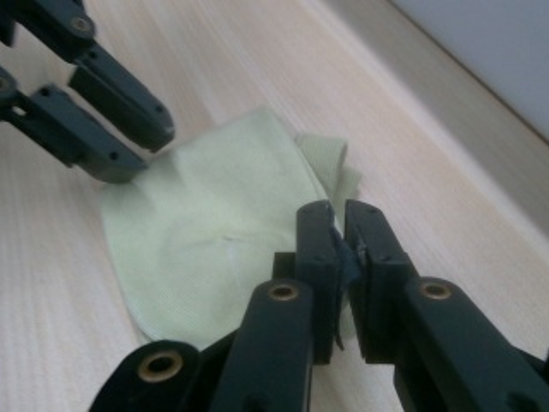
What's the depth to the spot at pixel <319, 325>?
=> approx. 7.1 centimeters
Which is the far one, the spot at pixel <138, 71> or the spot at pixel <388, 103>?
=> the spot at pixel <138, 71>
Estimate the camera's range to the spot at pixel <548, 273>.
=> approx. 12.9 centimeters
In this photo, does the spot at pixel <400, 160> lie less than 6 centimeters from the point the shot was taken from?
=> nope
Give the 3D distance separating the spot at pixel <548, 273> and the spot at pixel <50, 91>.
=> approx. 18.4 centimeters
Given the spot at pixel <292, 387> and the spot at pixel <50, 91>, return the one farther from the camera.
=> the spot at pixel <50, 91>
